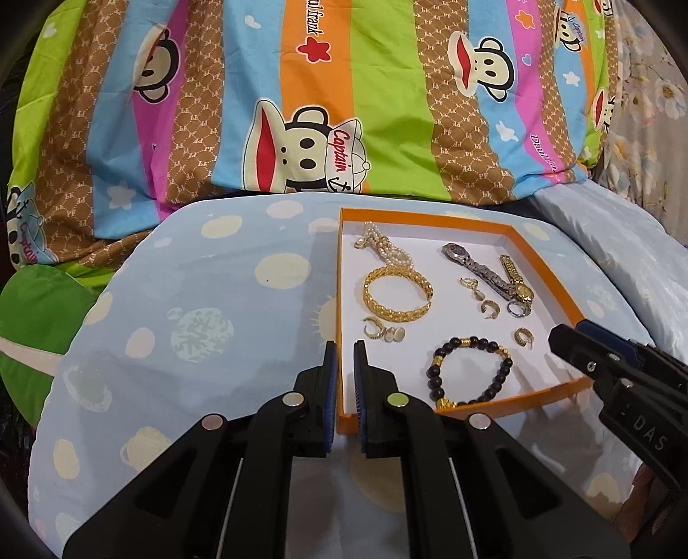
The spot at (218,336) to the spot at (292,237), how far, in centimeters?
13.5
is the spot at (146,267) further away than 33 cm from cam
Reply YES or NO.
NO
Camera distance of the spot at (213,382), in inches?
5.7
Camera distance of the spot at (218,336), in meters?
0.172
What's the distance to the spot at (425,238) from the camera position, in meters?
0.281
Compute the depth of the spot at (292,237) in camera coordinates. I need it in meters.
0.271
